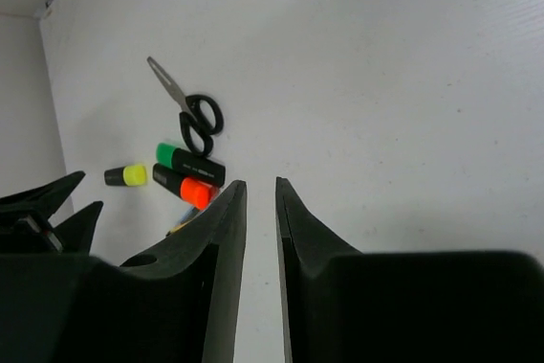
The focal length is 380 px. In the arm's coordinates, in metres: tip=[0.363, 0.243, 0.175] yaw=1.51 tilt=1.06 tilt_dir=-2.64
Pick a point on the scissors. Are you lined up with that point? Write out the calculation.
Scissors: pixel (192, 120)
Going straight down, the gripper lands at: (415, 157)
Offset right in the image ~ -0.236 m
Offset up in the image ~ 0.028 m
Image right, in the arm's axes = (cos(yaw), sin(yaw)) = (cos(1.51), sin(1.51)) = (0.061, 0.998)
Image up, in the arm's axes = (-sin(yaw), cos(yaw)) = (-0.998, 0.061)
Move = offset right * image right + offset up * image up = -0.236 * (0.061, 0.998) + 0.028 * (-0.998, 0.061) = (-0.042, -0.234) m
New position = tip + move = (0.363, 0.243) + (-0.042, -0.234) = (0.321, 0.009) m
Distance to move = sqrt((-0.042)**2 + (-0.234)**2) = 0.238 m
Lined up (within 0.02 m)? 0.238 >= 0.02, so no
